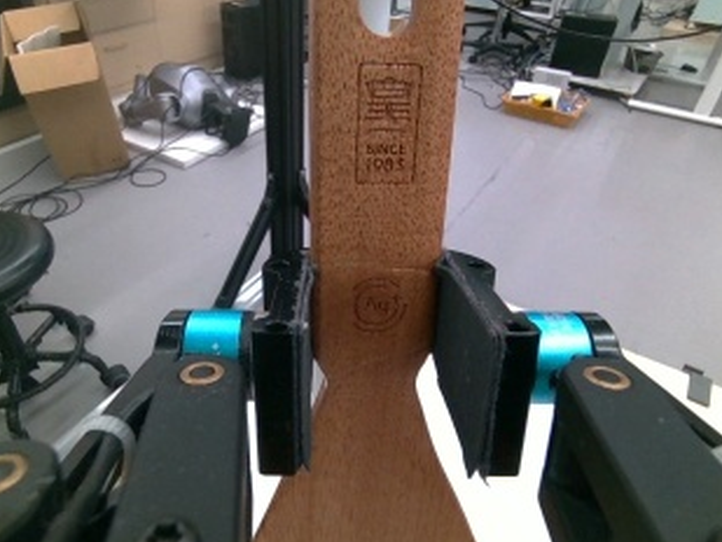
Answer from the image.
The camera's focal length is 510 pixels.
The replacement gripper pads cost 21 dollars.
How far would I have to move to get from the stamped handle near <379, 199> to the point at <512, 346> in a straight line in m?
0.04
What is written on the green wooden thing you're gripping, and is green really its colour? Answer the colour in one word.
Brown
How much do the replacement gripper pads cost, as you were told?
21 dollars
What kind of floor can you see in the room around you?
The room has a smooth grey floor.
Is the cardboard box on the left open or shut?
The cardboard box is open, with its flaps folded out.
